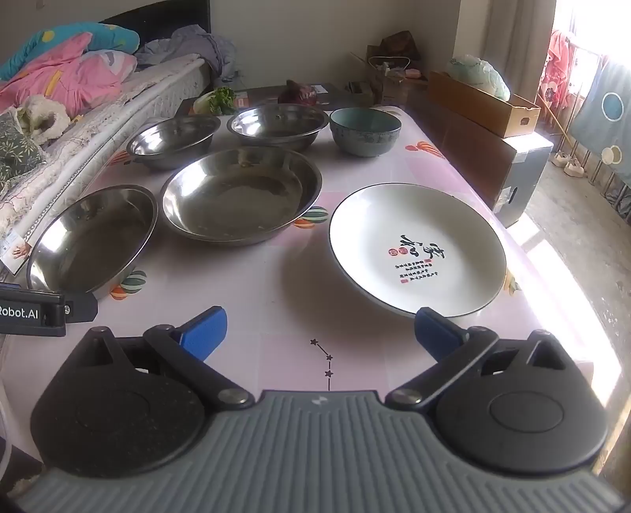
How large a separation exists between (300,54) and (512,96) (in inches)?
53.04

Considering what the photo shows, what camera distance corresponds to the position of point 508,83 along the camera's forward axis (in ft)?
3.71

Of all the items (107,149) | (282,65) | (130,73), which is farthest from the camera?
(282,65)

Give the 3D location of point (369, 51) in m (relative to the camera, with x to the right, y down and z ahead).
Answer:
(0.332, -1.266, 1.656)

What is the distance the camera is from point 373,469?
0.122 feet

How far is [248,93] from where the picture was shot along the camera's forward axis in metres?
0.88

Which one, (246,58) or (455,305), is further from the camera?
(246,58)

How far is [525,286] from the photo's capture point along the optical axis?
27.0 centimetres

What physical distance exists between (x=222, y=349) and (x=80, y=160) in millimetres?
574

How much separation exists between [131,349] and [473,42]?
1751 mm

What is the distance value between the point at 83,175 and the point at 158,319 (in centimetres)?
52.1

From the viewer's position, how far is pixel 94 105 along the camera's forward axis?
25.23 inches

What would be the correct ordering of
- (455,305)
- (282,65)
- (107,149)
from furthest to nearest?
(282,65), (107,149), (455,305)

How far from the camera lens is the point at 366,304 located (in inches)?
10.08

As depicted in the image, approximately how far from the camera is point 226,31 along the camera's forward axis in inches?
58.04

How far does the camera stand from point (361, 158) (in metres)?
0.45

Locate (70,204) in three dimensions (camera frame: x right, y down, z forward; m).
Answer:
(-0.527, -0.077, 0.451)

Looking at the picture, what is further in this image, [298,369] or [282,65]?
[282,65]

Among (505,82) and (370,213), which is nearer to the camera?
(370,213)

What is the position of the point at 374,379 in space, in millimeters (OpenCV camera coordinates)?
(42, 106, 205)

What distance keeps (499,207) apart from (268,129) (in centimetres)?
84.9

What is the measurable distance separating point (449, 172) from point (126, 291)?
0.48 metres

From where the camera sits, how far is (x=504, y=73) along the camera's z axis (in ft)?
3.71
